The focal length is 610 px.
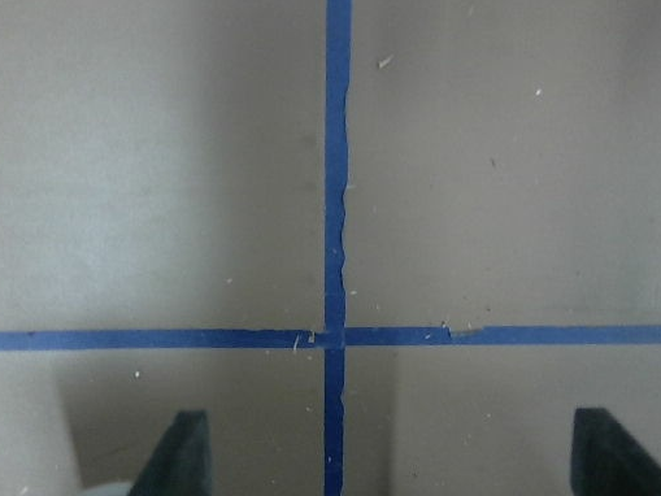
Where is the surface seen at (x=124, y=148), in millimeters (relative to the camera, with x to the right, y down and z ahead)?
(-87, -42, 261)

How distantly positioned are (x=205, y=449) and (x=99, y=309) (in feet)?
0.536

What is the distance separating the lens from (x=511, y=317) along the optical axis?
0.943 ft

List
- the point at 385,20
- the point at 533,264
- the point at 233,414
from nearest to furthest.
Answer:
1. the point at 385,20
2. the point at 533,264
3. the point at 233,414

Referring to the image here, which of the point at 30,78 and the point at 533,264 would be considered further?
the point at 533,264

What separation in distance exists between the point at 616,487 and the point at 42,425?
275 mm

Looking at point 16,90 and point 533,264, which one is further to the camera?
point 533,264

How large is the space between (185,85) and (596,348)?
0.744 ft

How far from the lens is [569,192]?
26.9 centimetres

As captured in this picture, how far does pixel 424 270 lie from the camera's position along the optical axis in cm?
28.0

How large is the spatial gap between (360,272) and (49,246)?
139 millimetres

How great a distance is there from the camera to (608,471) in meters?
0.120

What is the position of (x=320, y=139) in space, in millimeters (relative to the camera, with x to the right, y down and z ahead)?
(-4, -46, 261)

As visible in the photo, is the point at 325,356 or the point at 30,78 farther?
the point at 325,356

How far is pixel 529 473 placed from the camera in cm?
31.5

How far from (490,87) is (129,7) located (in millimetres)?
149

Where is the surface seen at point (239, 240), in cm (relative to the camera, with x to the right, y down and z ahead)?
(-4.1, -0.3, 27.4)

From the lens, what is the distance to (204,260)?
0.908 ft

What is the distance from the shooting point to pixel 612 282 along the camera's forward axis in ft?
0.926

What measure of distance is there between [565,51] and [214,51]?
0.472 ft

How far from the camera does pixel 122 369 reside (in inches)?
11.54

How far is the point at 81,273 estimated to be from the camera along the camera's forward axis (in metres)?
0.278

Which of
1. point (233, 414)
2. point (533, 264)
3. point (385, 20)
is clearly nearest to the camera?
point (385, 20)
